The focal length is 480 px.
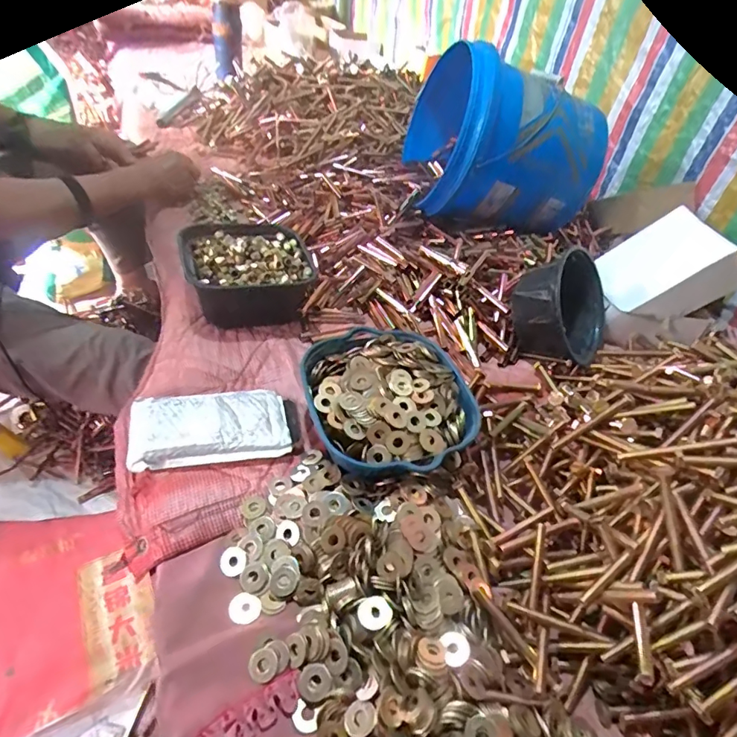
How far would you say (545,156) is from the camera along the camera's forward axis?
765 mm

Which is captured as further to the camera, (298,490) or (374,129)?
(374,129)

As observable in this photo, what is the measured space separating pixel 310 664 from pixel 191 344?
0.403 m

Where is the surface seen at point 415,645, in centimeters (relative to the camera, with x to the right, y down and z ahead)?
(3.9, 22.8, 39.6)

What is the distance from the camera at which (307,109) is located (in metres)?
1.161

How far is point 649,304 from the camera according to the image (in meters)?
0.728

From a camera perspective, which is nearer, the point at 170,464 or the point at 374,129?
the point at 170,464

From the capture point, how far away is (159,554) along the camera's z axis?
1.461 feet

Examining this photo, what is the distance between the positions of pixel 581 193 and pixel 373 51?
174.0 centimetres

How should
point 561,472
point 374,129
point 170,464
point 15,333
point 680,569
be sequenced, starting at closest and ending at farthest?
point 680,569 < point 170,464 < point 561,472 < point 15,333 < point 374,129

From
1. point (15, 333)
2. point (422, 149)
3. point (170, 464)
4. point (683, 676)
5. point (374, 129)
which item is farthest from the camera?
point (374, 129)

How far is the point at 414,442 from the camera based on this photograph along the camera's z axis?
503mm

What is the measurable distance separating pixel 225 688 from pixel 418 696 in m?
0.153

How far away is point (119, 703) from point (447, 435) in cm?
66.3

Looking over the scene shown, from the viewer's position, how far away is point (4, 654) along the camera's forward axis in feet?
2.478

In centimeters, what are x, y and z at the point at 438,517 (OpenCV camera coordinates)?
(7.1, 15.0, 48.4)

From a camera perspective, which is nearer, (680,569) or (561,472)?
(680,569)

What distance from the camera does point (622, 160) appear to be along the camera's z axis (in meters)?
1.046

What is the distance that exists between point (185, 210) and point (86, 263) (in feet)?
1.896

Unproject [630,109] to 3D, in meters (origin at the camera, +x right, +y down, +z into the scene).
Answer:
(0.555, -0.549, 1.021)

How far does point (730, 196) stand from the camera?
0.848m

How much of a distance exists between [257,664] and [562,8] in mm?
1399

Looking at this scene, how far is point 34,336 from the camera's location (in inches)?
32.02
